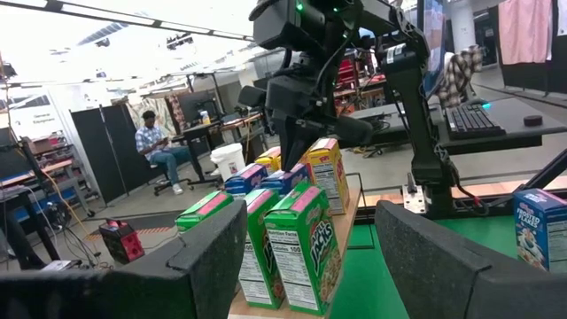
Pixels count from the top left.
The camera sees the point at 101,120 at a depth of 4.82 m.
The 3D distance between the point at 467,213 and the point at 90,114 comes to 5.50 m.
The photo places the point at 165,13 at a depth of 3.63 m.
Depth-wise, the point at 90,114 exceeds the point at 310,68 by 4.32 m.
The estimated depth of the point at 467,213 from the camera is 0.66 m.
From the look of it, the point at 42,149 is 4.38 m from the camera.
Relative to the camera, the point at 509,260 sits at a depth of 0.06 m.
The point at 42,149 and the point at 310,68 sit about 5.54 m from each other.
